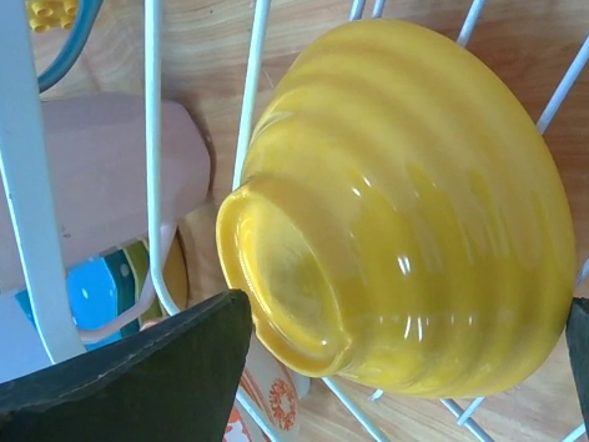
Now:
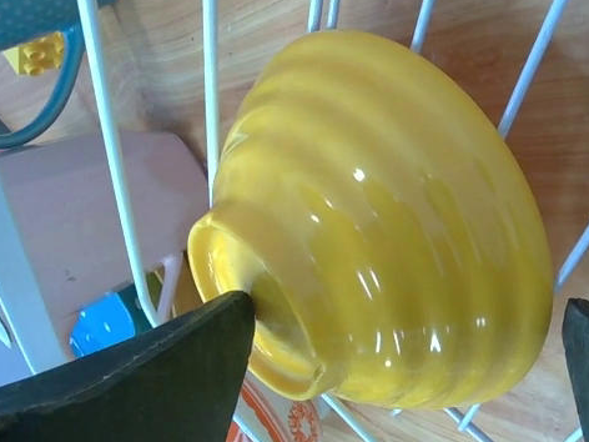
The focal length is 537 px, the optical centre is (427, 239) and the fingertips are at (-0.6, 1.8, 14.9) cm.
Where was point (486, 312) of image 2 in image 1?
[509, 305]
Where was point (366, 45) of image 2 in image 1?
[414, 36]
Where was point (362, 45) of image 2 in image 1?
[411, 35]
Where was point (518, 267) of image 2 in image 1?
[543, 262]
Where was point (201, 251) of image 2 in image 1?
[230, 221]
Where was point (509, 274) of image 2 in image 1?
[535, 267]
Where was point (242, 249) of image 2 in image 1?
[275, 221]
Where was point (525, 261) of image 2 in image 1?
[551, 256]
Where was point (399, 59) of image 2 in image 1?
[447, 51]
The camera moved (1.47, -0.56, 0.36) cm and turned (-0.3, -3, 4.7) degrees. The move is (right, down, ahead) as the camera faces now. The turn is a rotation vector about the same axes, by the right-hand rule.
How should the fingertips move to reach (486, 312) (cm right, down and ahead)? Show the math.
In image 1: (509, 305)
Lens distortion: small
Corrected for the turn = (509, 305) rotated by (0.3, 3, -4.7) degrees = (543, 295)
Parallax in x = 543 - 486 = 57 px
Pixels from centre = 543 - 427 = 116 px
Depth = (focal length * move right - pixels from centre * move ahead) / parallax = (537 * 1.47 - 116 * 0.36) / 57 = (789.39 - 41.76) / 57 = 747.63 / 57 = 13.1 cm
Right of the camera = (x - centre x) * depth / focal length = (486 - 427) * 13.1 / 537 = 1.4 cm
Down from the camera = (y - centre y) * depth / focal length = (312 - 239) * 13.1 / 537 = 1.8 cm
From the fingertips = (right, down, depth) - fingertips = (1.4, 1.8, 13.1) - (-0.6, 1.8, 14.9) = (2.0, 0.0, -1.8) cm
Between the fingers? maybe
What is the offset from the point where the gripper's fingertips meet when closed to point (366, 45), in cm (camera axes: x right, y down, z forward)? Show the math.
In image 1: (414, 36)
Lens distortion: small
Corrected for the turn = (414, 36) rotated by (0.3, 3, -4.7) degrees = (425, 34)
Parallax in x = 425 - 366 = 59 px
Pixels from centre = 425 - 427 = -2 px
Depth = (focal length * move right - pixels from centre * move ahead) / parallax = (537 * 1.47 - (-2) * 0.36) / 59 = (789.39 - (-0.72)) / 59 = 790.11 / 59 = 13.4 cm
Right of the camera = (x - centre x) * depth / focal length = (366 - 427) * 13.4 / 537 = -1.5 cm
Down from the camera = (y - centre y) * depth / focal length = (45 - 239) * 13.4 / 537 = -4.8 cm
From the fingertips = (right, down, depth) - fingertips = (-1.5, -4.8, 13.4) - (-0.6, 1.8, 14.9) = (-0.9, -6.6, -1.5) cm
Between the fingers? no
